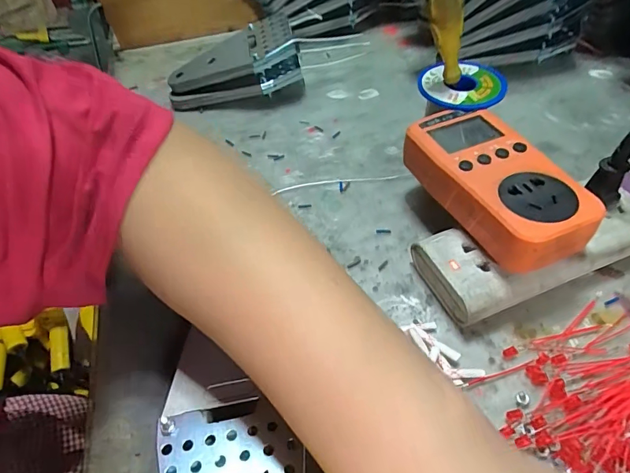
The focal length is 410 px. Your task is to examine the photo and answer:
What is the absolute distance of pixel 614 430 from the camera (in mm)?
207

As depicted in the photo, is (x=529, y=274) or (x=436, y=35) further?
(x=436, y=35)

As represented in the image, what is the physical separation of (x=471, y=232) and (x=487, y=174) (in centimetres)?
3.7

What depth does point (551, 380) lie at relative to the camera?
0.755 feet

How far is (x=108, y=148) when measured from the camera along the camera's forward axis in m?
0.188

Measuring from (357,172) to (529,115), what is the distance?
0.602 ft

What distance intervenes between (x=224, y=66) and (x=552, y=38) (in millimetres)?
328

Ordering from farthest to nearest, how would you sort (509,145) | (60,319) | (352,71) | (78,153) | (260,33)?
(60,319), (352,71), (260,33), (509,145), (78,153)

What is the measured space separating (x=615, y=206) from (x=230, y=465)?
0.934 ft

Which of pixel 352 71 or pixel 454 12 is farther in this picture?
pixel 352 71

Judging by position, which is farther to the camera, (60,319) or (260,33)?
(60,319)

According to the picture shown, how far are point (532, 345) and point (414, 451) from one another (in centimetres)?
15.1

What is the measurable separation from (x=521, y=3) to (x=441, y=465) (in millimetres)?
416

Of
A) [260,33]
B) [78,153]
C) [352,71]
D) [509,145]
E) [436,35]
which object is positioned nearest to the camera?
[78,153]

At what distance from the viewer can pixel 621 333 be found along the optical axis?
0.246 meters

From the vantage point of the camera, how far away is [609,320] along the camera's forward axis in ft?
0.833

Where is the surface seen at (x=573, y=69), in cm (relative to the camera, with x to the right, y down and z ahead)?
(27.2, -17.6, 43.2)

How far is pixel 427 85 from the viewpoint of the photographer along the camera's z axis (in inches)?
12.54

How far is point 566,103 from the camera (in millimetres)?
398

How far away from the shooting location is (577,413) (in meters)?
0.215

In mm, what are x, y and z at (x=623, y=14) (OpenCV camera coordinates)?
(325, -234, 433)

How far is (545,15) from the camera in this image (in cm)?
39.3

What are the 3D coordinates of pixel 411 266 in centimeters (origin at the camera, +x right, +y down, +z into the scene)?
(6.7, 2.1, 28.6)
